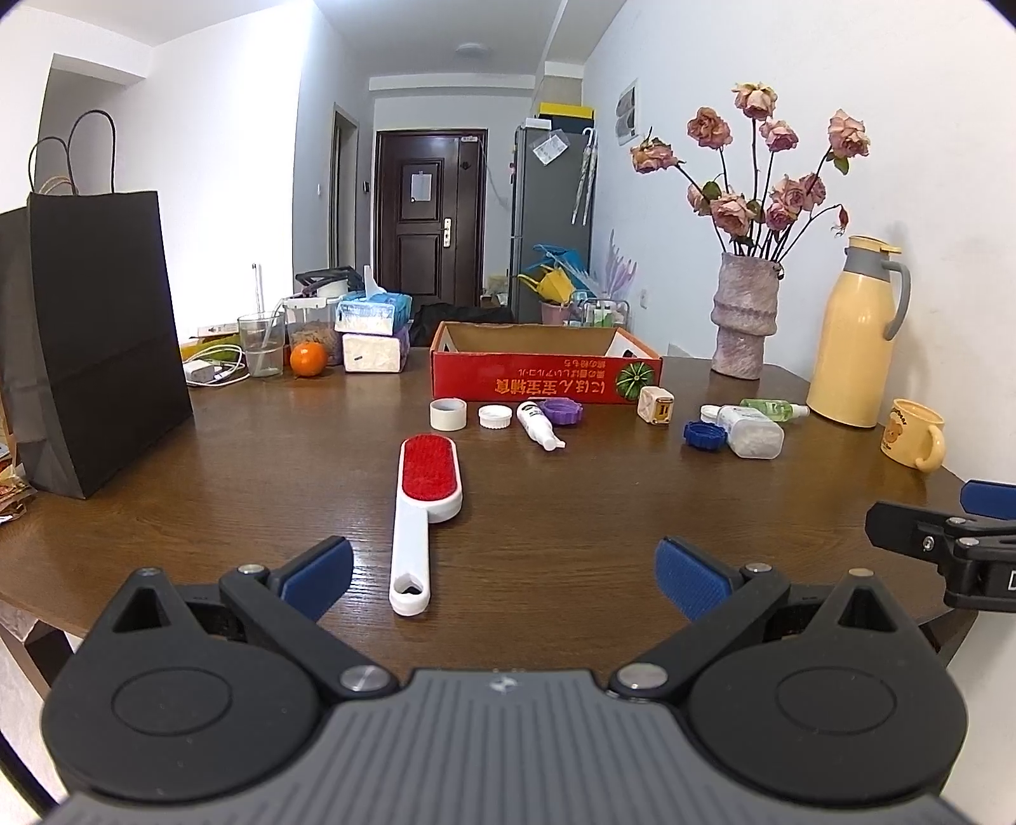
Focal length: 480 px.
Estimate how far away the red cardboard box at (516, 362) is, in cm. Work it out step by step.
Real span ≈ 32.3 cm
Edge pixels: (431, 360), (661, 368)
Span in the image = √((661 - 431)² + (368 - 360)²) = 230 px
Distance from the camera = focal length · real span / span in the image = 480 · 32.3 / 230 = 67.4 cm
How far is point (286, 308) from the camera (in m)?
0.76
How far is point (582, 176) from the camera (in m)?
2.99
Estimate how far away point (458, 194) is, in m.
4.53
